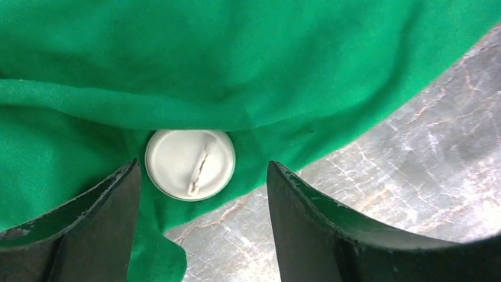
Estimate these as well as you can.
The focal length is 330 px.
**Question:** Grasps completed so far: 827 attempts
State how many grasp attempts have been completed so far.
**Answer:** 827 attempts

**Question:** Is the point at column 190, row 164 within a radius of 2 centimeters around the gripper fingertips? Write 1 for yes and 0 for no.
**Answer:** 1

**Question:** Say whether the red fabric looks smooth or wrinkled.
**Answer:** The fabric is green, not red, and it has some folds in it.

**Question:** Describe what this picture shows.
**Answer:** Two dark gripper fingers are over a speckled grey surface with green cloth spread on it and a round white object lying on the cloth.

